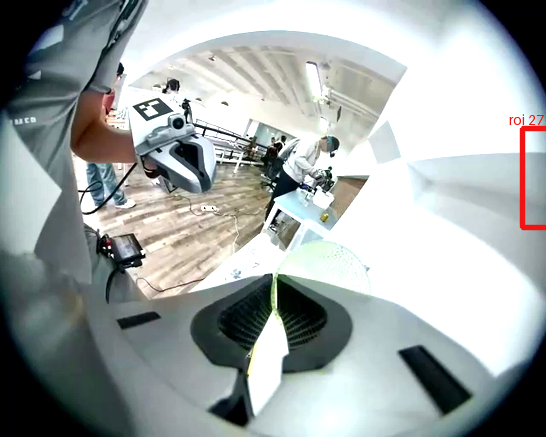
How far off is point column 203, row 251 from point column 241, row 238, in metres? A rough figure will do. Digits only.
0.6
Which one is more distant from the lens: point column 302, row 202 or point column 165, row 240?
point column 302, row 202
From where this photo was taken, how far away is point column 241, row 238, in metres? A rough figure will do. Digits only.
1.7
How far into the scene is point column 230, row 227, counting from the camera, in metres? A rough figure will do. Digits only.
1.8
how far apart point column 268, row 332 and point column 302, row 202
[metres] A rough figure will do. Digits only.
1.5
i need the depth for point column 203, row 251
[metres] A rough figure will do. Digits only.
1.2
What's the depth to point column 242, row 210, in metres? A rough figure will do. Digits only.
2.3
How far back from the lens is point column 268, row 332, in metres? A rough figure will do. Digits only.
0.3
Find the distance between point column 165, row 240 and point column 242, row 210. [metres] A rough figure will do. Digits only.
1.4
